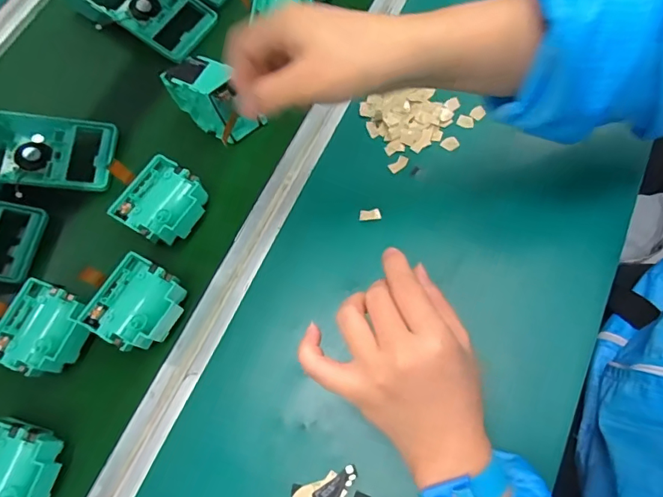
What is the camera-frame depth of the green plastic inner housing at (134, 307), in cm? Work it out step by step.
Edge pixels: (164, 270), (110, 344)
Actual span parallel to the image plane ≈ 8.2 cm
Apparent span = √((164 − 110)² + (344 − 270)²) = 92 px
Focal length ≈ 450 px
Distance = focal length × actual span ÷ apparent span = 450 × 8.2 ÷ 92 = 40.1 cm
